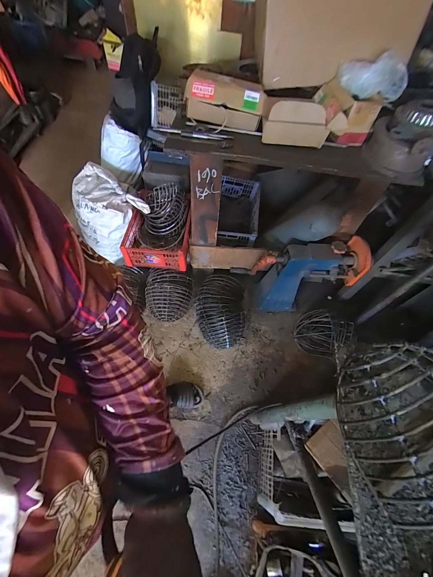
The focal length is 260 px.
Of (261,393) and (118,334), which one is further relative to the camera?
(261,393)

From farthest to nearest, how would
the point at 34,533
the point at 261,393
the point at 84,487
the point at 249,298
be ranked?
the point at 249,298 > the point at 261,393 > the point at 84,487 > the point at 34,533

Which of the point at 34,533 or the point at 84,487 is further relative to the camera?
the point at 84,487

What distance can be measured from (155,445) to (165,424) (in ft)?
0.073

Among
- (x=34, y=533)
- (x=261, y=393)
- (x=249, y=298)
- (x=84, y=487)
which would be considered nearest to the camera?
(x=34, y=533)

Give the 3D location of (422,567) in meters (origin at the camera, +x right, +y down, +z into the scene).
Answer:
(0.244, 0.330, 0.306)

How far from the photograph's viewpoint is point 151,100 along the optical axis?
1.262 metres

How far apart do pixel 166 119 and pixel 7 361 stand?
1515mm

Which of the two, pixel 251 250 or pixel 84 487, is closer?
pixel 84 487

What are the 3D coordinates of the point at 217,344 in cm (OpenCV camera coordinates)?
(0.7, 27.4, 127.1)

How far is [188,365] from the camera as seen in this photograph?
1.262 metres

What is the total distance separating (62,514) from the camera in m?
0.229

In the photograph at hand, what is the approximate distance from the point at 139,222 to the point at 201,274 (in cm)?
43.6

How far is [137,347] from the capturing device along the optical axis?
11.44 inches

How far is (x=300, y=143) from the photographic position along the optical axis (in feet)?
2.995

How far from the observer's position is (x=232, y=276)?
1.465m

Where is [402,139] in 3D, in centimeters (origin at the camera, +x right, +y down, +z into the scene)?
(60.5, -48.4, 84.0)

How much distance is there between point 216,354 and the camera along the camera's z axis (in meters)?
1.299

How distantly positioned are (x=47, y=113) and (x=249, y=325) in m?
2.302

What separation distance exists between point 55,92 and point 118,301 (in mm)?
2679

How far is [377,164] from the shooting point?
884 mm

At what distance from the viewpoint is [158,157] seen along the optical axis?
4.700 feet

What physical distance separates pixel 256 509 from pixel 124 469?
1015 millimetres
